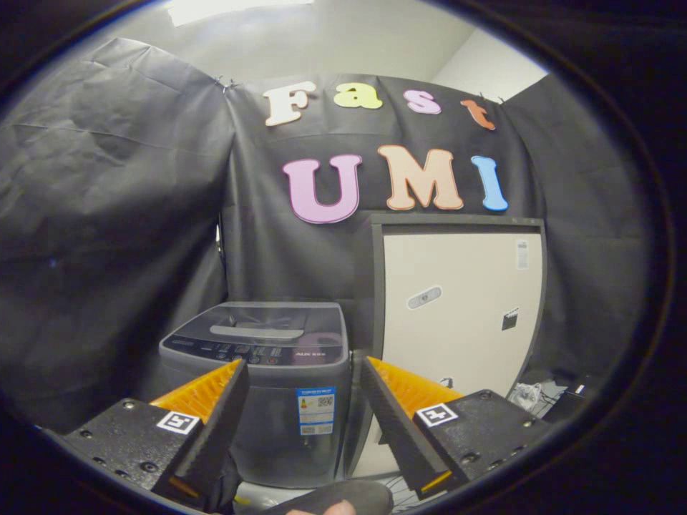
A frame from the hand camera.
Query: Compute the norm of the vector from the spot at (398, 404) to the lid-shut washing machine near (263, 386). In inches, please.
Result: Somewhere around 9.7 inches.
Query: Taking 20 inches as the threshold, is the cabinet near (461, 314) beyond it from the camera?
Result: no
Query: Give me the depth of the lid-shut washing machine near (263, 386). In inches, please.
Result: Approximately 10.2 inches.
Query: Tell me the distance from the viewpoint to the spot at (237, 202). In inches, please.
Result: Somewhere near 21.9 inches.
